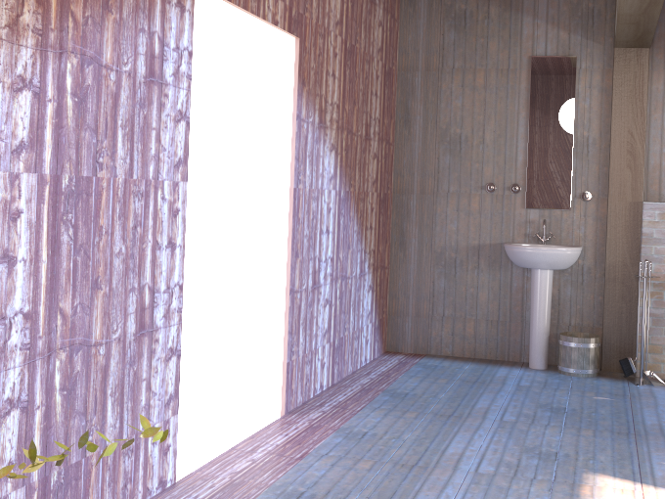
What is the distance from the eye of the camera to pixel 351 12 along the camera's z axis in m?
5.78

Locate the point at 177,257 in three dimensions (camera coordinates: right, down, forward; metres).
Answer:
(-0.65, 0.03, 3.74)

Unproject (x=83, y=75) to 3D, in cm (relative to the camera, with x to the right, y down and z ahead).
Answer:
(-86, -60, 303)

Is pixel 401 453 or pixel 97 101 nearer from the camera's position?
pixel 97 101

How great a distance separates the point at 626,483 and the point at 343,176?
2.76m

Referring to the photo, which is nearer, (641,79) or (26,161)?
(26,161)

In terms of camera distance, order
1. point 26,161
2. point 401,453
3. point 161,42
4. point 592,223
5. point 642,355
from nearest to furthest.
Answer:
1. point 26,161
2. point 161,42
3. point 401,453
4. point 642,355
5. point 592,223

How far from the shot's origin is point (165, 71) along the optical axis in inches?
139

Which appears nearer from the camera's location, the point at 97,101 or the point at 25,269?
the point at 25,269

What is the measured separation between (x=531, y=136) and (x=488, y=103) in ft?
1.44

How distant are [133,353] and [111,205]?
0.60 meters

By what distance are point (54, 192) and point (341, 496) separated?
5.69 ft

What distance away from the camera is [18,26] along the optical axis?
270cm

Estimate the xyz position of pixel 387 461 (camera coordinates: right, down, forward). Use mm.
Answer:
(268, 1011, 4208)

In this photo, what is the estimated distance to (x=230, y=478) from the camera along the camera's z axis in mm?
3911

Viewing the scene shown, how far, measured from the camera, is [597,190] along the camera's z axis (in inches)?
259

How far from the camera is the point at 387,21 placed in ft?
21.8

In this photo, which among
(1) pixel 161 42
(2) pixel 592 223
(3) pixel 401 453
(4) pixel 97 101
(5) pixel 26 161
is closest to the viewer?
(5) pixel 26 161

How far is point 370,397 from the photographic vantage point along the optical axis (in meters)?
5.51

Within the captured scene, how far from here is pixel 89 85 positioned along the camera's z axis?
306 centimetres

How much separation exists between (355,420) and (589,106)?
3215 mm

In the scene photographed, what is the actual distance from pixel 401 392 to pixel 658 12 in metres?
2.88

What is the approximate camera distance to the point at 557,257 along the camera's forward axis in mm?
6286
